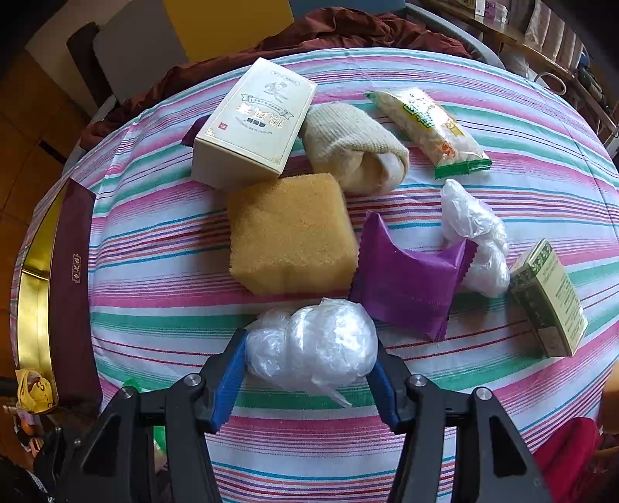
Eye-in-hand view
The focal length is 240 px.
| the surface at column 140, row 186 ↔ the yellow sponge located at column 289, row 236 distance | 199 millimetres. |
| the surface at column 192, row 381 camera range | 74 millimetres. |
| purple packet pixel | column 409, row 279 |
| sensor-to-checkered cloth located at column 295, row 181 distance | Not in frame. |
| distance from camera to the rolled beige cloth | 115 millimetres. |
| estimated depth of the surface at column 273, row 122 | 121 millimetres. |
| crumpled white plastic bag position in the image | column 314, row 344 |
